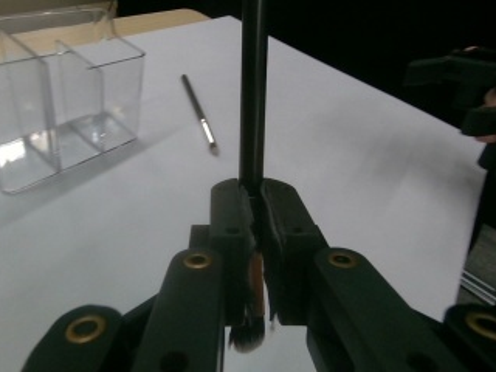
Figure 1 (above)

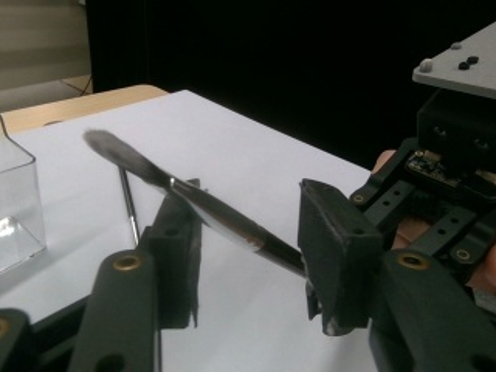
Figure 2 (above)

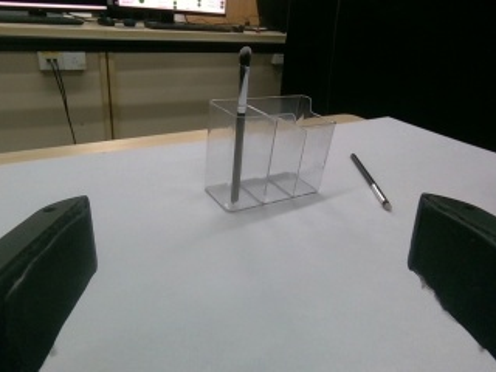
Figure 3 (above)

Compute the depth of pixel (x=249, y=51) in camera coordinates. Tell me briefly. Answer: The depth is 26.8 centimetres.
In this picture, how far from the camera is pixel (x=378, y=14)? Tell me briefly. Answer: Pixel (x=378, y=14) sits about 132.8 centimetres away.
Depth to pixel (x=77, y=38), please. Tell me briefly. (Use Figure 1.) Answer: Roughly 26.4 centimetres from the viewpoint.
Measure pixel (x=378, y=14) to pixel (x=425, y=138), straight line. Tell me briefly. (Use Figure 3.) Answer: Approximately 91.1 centimetres.
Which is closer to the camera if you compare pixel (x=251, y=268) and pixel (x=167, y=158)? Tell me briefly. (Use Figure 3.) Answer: Pixel (x=251, y=268) is closer.
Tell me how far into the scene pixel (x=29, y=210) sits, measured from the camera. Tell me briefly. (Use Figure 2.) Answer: I'd estimate 22.9 centimetres.
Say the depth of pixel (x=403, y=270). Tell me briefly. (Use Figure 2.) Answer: Around 7.0 centimetres.
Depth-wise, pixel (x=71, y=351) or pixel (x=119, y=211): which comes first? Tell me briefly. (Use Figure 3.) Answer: The nearer one is pixel (x=71, y=351).
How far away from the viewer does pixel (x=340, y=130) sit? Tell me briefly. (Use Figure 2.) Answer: It's 102.8 centimetres away.
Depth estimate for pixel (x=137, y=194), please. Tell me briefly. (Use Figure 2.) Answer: Maybe 34.6 centimetres.
